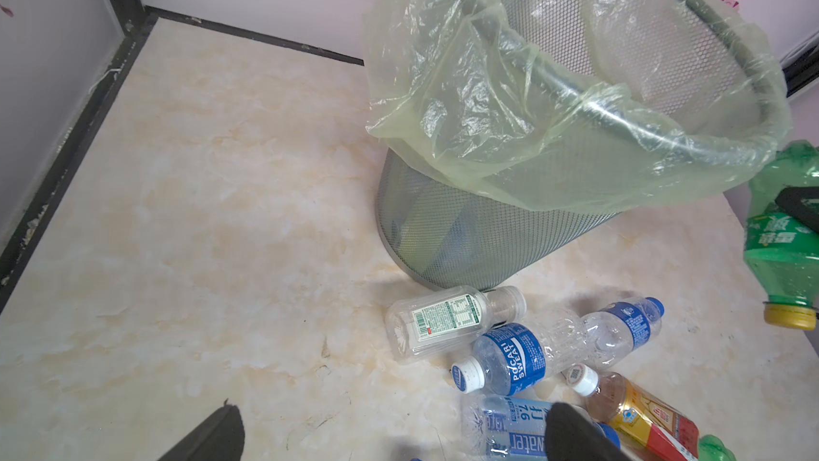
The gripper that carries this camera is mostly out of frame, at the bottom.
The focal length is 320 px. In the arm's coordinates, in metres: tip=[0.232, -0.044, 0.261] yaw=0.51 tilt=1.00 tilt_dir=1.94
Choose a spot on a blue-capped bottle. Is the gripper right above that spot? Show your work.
Blue-capped bottle: pixel (521, 352)
Spot straight below the gripper: (330, 437)
Error right in the picture ≈ 0.184 m
Error up in the picture ≈ 0.068 m
Picture right, in the arm's axes = (cos(yaw), sin(yaw)) = (cos(0.51), sin(0.51)) = (0.873, 0.488)
Picture up, in the arm's axes = (-sin(yaw), cos(yaw)) = (-0.488, 0.873)
Move = error right × picture right + error up × picture up = 0.184 × (0.873, 0.488) + 0.068 × (-0.488, 0.873) = (0.127, 0.149) m
New position = tip + move = (0.232, -0.044) + (0.127, 0.149) = (0.359, 0.105) m
Distance to move = √(0.127² + 0.149²) = 0.196 m
Lined up (within 0.02 m)? 0.196 ≥ 0.02, so no
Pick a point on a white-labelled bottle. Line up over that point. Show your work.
White-labelled bottle: pixel (438, 322)
Spot straight below the gripper: (330, 437)
Error right in the picture ≈ 0.097 m
Error up in the picture ≈ 0.094 m
Picture right, in the arm's axes = (cos(yaw), sin(yaw)) = (cos(0.51), sin(0.51)) = (0.873, 0.488)
Picture up, in the arm's axes = (-sin(yaw), cos(yaw)) = (-0.488, 0.873)
Move = error right × picture right + error up × picture up = 0.097 × (0.873, 0.488) + 0.094 × (-0.488, 0.873) = (0.039, 0.129) m
New position = tip + move = (0.232, -0.044) + (0.039, 0.129) = (0.271, 0.085) m
Distance to move = √(0.039² + 0.129²) = 0.135 m
Lined up before moving (within 0.02 m)? 0.135 ≥ 0.02, so no
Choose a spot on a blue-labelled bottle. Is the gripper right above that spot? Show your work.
Blue-labelled bottle: pixel (502, 422)
Spot straight below the gripper: (330, 437)
Error right in the picture ≈ 0.155 m
Error up in the picture ≈ 0.009 m
Picture right, in the arm's axes = (cos(yaw), sin(yaw)) = (cos(0.51), sin(0.51)) = (0.873, 0.488)
Picture up, in the arm's axes = (-sin(yaw), cos(yaw)) = (-0.488, 0.873)
Move = error right × picture right + error up × picture up = 0.155 × (0.873, 0.488) + 0.009 × (-0.488, 0.873) = (0.131, 0.083) m
New position = tip + move = (0.232, -0.044) + (0.131, 0.083) = (0.363, 0.039) m
Distance to move = √(0.131² + 0.083²) = 0.155 m
Lined up (within 0.02 m)? 0.155 ≥ 0.02, so no
